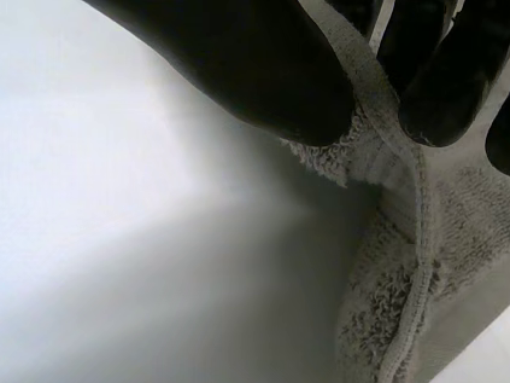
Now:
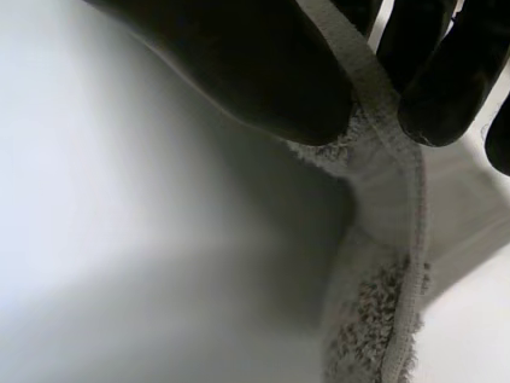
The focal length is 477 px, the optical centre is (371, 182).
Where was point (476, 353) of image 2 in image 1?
out of view
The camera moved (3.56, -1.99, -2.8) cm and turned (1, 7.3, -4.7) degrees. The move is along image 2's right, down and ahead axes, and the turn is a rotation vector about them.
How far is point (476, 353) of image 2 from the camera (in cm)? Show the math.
Same point in image 1: out of view, so can't triangulate
Depth ≈ 30.4 cm
